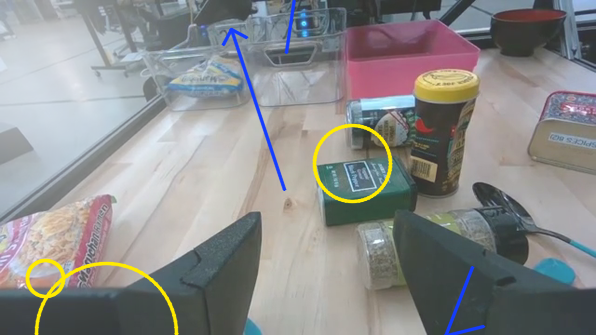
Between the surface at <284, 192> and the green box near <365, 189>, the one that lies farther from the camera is the surface at <284, 192>.
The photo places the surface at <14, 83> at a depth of 4162 mm.
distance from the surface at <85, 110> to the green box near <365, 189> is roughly 3704 mm
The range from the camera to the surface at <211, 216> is 299 mm.
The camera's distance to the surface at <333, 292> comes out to 217 mm.
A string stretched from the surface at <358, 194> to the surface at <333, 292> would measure 81 mm.
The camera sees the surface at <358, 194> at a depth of 254 mm.
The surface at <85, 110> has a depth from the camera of 3097 mm.
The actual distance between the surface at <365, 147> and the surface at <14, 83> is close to 5692 mm.
